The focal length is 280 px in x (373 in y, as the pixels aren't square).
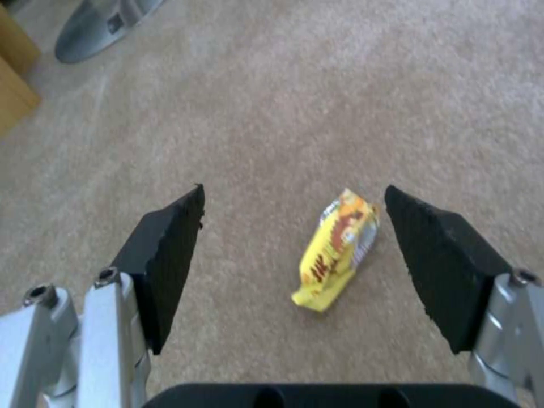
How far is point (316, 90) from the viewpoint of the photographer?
41.3cm

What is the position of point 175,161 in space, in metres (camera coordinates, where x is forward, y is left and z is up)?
(0.451, 0.159, 0.053)

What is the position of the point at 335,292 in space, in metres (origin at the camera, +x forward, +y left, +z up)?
(0.262, -0.060, -0.063)

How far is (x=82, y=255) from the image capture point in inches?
16.76

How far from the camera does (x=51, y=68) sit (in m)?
0.867

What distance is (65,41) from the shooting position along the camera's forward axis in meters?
0.931

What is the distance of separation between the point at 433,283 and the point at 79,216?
0.543 metres

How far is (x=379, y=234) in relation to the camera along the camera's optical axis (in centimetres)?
28.4

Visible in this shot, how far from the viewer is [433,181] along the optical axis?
29.0 cm

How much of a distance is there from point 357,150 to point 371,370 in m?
0.190

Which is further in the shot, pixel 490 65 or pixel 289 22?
pixel 289 22

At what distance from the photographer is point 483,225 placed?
0.255 m

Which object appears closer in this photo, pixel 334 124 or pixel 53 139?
pixel 334 124

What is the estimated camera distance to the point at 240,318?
0.967 feet

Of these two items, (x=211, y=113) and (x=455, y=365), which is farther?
(x=211, y=113)

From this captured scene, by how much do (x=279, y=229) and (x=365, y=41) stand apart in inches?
10.69

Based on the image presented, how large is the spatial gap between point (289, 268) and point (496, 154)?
231 millimetres

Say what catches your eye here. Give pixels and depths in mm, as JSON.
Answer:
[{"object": "beige carpet floor", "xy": [283, 113], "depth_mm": 415}]
